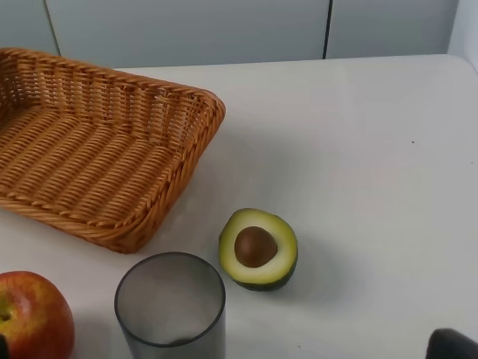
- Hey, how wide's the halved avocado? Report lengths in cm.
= 6.9
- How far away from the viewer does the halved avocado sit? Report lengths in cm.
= 41.5
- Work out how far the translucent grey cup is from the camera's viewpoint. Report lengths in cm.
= 40.2
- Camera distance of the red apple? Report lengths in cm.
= 35.6
